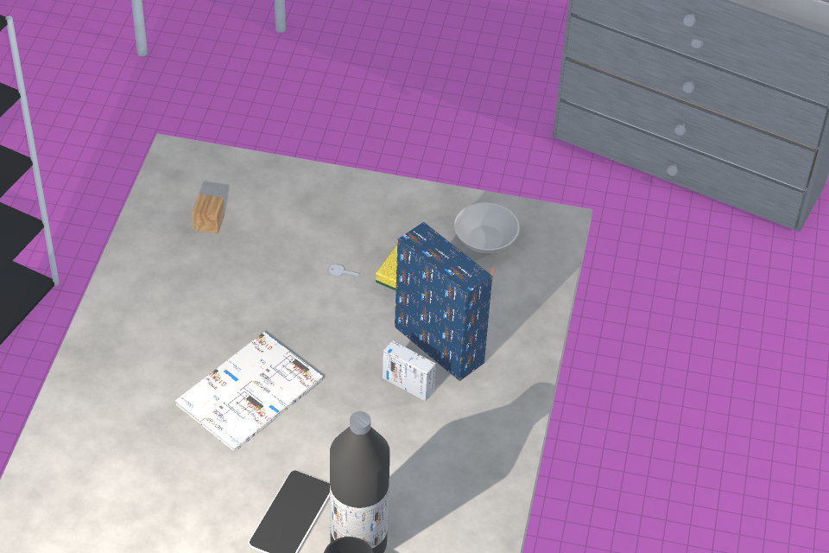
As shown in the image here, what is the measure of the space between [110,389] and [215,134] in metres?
1.721

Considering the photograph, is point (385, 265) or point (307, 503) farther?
point (385, 265)

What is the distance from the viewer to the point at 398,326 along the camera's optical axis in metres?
3.056

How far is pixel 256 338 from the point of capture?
3.029m

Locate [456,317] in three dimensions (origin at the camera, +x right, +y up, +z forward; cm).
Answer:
(6.8, -6.6, 289.1)

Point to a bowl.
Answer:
(486, 227)

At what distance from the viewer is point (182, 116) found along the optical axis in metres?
4.633

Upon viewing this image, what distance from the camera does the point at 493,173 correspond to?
14.858 feet

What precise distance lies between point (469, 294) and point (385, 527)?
0.394 m

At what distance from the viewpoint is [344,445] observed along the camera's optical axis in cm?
256.9

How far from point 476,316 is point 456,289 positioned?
0.256ft

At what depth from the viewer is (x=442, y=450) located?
9.509 ft

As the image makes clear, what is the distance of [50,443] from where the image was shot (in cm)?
288.4

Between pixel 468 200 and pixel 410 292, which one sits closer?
pixel 410 292

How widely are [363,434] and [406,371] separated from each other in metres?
0.401

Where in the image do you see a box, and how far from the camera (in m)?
[442,301], 2.897 m

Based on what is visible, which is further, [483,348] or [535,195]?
[535,195]

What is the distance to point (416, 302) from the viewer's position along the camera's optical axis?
2.965 metres

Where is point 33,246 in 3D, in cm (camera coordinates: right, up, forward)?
(-91.8, 7.2, 431.4)
